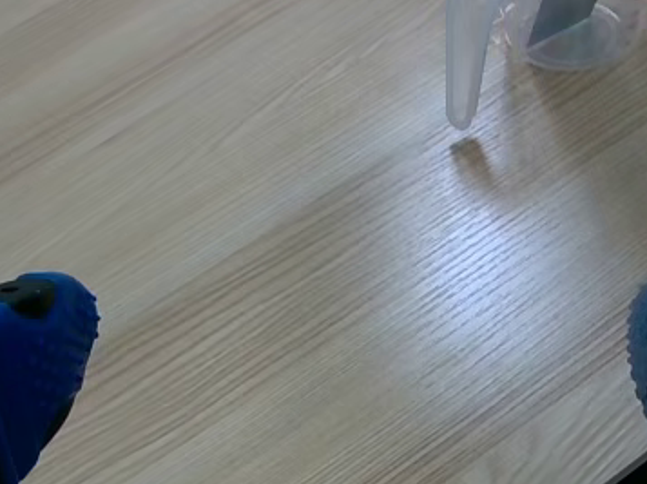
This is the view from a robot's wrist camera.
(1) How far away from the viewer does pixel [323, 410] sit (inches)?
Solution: 13 inches
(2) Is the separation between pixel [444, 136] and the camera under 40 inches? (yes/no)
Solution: yes
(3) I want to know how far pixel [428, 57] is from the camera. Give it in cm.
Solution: 44 centimetres
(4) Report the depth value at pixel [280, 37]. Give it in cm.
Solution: 48 centimetres
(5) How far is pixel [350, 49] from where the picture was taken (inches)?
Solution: 18 inches
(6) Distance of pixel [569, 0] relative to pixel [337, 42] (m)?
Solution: 0.16 metres
